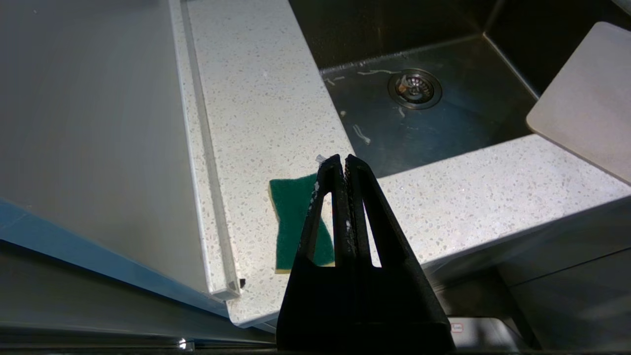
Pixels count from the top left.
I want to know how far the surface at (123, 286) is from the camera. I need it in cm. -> 18.9 centimetres, roughly.
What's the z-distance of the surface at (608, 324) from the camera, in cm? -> Maybe 70.0 centimetres.
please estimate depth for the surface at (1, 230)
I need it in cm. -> It's 10.2 centimetres away.
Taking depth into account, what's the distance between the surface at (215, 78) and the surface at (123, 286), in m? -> roughly 0.314 metres
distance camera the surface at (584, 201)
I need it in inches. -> 13.1 inches or so.
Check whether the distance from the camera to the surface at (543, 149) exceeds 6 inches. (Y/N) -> Y.
